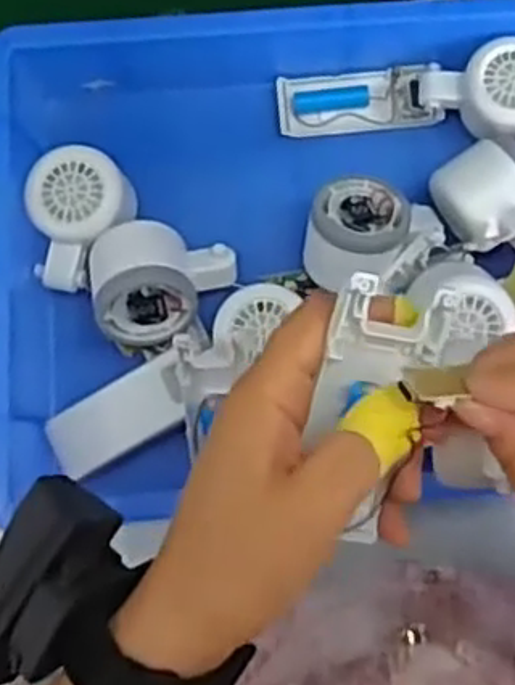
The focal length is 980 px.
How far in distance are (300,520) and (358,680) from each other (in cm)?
9.2

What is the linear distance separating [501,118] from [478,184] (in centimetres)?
4.5

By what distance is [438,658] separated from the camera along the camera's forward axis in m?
0.366

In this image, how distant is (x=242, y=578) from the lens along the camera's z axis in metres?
0.315

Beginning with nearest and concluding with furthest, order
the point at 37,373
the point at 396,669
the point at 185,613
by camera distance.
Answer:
the point at 185,613 → the point at 396,669 → the point at 37,373

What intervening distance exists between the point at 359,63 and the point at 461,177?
0.376ft

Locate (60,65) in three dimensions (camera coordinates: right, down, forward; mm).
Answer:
(-124, -176, 616)

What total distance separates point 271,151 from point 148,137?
80 millimetres

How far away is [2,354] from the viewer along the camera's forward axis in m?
0.552

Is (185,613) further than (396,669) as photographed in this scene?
No

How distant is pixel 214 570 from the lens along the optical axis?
31.9cm

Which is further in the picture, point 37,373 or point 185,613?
point 37,373

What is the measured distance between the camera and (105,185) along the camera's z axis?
574 millimetres

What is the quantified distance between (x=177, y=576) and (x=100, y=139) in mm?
375

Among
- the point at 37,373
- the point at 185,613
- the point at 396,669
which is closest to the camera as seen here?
the point at 185,613

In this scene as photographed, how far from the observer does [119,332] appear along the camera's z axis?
57.6 cm

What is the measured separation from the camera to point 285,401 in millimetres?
330

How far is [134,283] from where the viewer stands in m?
0.563

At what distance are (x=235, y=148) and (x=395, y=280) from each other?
14.5 cm

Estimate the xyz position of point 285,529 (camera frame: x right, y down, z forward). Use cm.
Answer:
(0.9, 5.7, 31.1)

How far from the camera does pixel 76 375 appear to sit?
0.615m

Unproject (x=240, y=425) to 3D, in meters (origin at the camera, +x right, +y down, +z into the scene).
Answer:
(-0.005, 0.026, 0.323)
